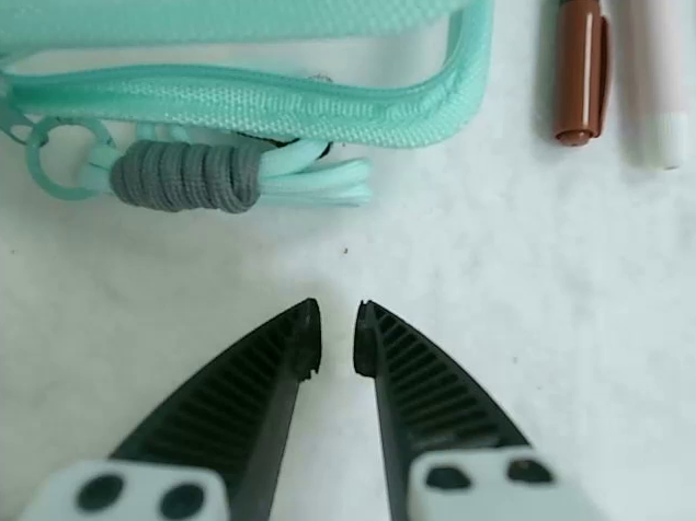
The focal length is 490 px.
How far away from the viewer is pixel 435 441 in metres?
0.085

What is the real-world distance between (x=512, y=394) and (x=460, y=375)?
0.259 ft

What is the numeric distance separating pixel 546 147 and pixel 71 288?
0.173m

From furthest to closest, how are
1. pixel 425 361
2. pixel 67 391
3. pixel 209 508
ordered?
pixel 67 391 > pixel 425 361 > pixel 209 508

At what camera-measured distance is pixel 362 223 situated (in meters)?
0.174

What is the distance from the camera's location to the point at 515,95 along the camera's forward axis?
0.594 ft

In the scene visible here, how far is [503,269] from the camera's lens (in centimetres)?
17.6

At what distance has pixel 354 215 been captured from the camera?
174 millimetres

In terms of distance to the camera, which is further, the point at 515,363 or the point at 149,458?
the point at 515,363

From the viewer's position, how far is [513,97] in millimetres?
181

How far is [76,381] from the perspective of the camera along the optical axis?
167 mm

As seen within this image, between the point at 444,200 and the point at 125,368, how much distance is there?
0.123 m

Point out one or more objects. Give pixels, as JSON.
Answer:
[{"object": "pouch", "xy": [271, 102]}, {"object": "grey-wrapped cord", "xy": [189, 176]}]

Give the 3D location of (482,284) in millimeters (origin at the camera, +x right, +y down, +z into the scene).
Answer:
(48, 8, 175)

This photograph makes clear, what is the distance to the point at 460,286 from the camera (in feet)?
0.573

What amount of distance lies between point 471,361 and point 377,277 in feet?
0.146

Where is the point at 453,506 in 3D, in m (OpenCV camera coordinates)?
(0.015, 0.035, 0.071)
